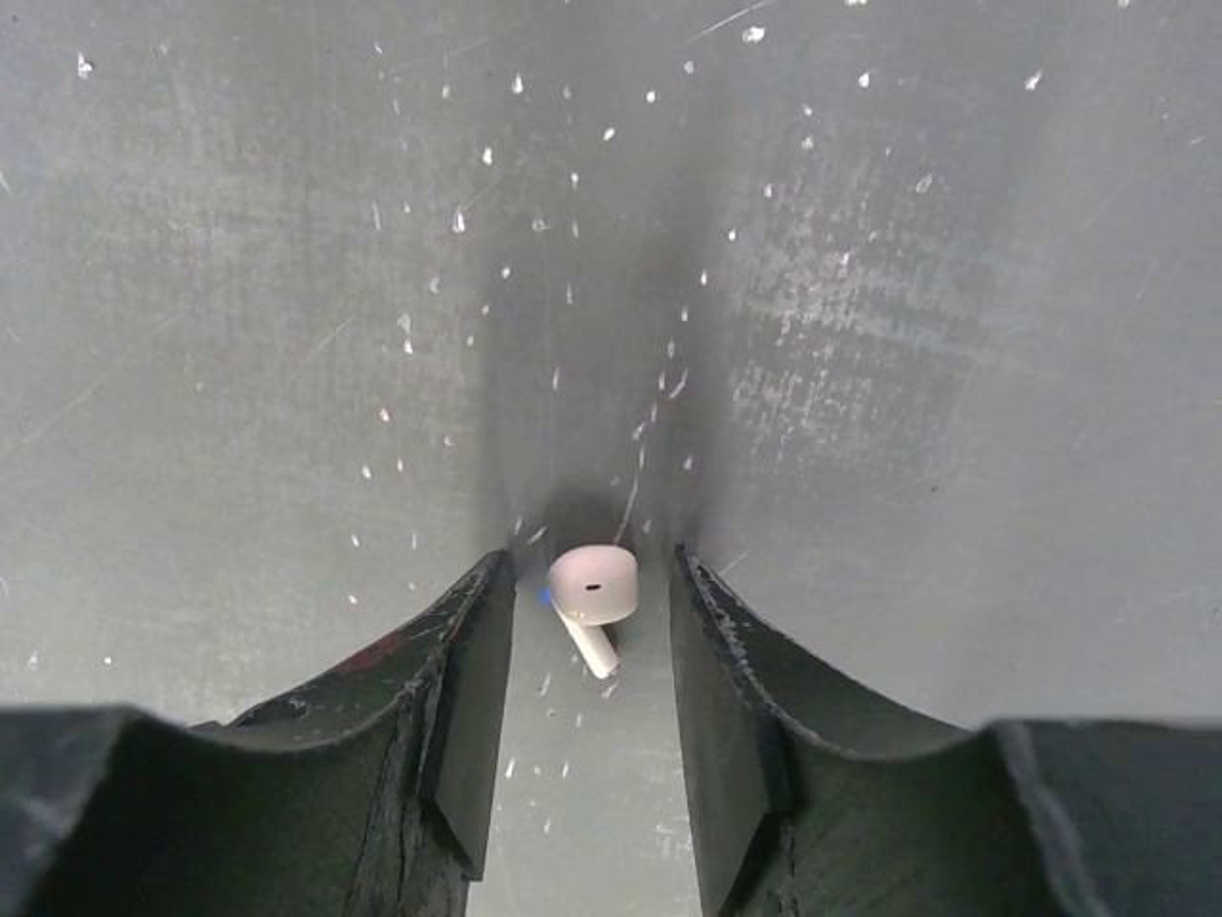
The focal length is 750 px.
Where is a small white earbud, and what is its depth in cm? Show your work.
Position in the image: (592, 581)
Edge pixels: (558, 612), (632, 612)
Span in the image = 632 - 558 = 74 px
True span: about 1.5 cm
Distance = focal length * true span / span in the image = 750 * 1.5 / 74 = 15.2 cm
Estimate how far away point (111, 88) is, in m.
0.12
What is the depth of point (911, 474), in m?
0.14
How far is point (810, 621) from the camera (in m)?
0.16
